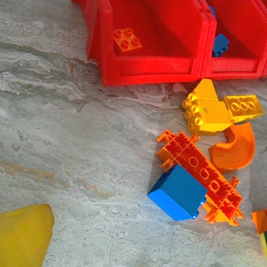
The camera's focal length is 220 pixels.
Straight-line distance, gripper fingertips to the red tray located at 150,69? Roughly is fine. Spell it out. Seventeen centimetres.
